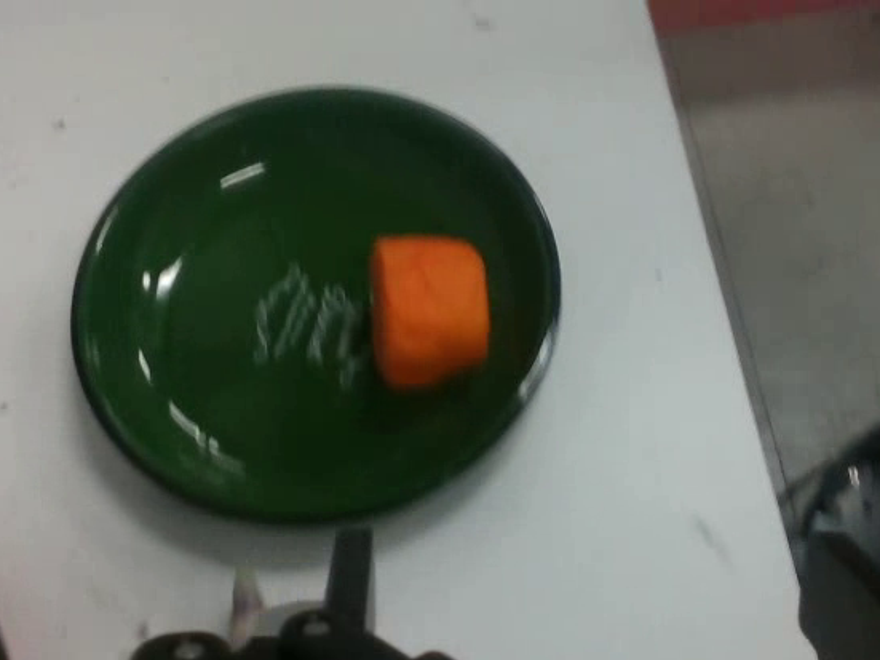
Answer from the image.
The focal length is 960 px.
The green plate width (centimetres)? Answer in a sentence.
Answer:
The green plate is approximately 21.3 cm in width.
Depth estimate for the orange block, please. I need it in centimetres. Answer in a sentence.
Answer:
The z-distance from the camera to the orange block is 39.6 cm.
